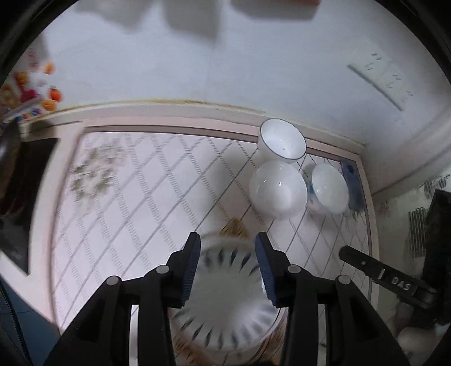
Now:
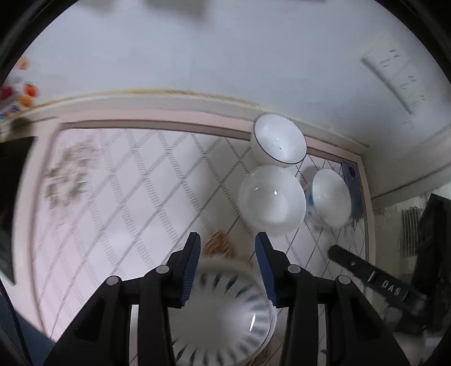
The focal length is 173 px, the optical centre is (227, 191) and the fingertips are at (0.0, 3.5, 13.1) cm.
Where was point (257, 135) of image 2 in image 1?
[263, 137]
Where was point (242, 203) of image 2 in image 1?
[252, 193]
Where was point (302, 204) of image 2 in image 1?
[304, 193]
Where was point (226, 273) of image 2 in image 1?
[241, 250]
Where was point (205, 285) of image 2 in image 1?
[223, 262]
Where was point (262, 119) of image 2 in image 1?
[267, 123]
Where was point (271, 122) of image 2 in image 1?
[275, 126]
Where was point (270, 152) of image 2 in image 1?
[275, 151]
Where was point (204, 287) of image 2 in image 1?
[221, 263]
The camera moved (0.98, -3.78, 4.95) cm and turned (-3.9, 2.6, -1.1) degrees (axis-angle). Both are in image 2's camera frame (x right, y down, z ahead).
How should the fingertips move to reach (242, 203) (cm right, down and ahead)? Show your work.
In image 1: (252, 193)
Lens distortion: small
With the camera's turn undone = (252, 193) rotated by (3.9, -2.6, 1.1) degrees = (244, 182)
Disparity in y = 182 − 203 = -21 px
Pixels from centre = 182 − 191 = -9 px
Depth = (focal length × move down − pixels from centre × move ahead) ÷ disparity = (173 × (-3.78) − (-9) × 4.95) ÷ (-21) = (-653.94 − (-44.55)) ÷ (-21) = -609.39 ÷ (-21) = 29.0 cm
Right of the camera = (x − centre x) × depth ÷ focal length = (242 − 227) × 29.0 ÷ 173 = 2.5 cm
Down from the camera = (y − centre y) × depth ÷ focal length = (203 − 191) × 29.0 ÷ 173 = 2.0 cm
From the fingertips = (right, down, depth) − fingertips = (2.5, 2.0, 29.0) − (0.0, 3.5, 13.1) = (2.5, -1.5, 15.9) cm
Between the fingers? no
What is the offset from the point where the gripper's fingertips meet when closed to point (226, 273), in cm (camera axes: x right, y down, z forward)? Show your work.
In image 1: (241, 250)
Lens distortion: too large to triangulate
Depth by eye ≈ 22.6 cm
Right of the camera ≈ -0.1 cm
Down from the camera ≈ 11.7 cm
From the fingertips = (right, down, depth) − fingertips = (-0.1, 11.7, 22.6) − (0.0, 3.5, 13.1) = (-0.1, 8.2, 9.5) cm
Between the fingers? no
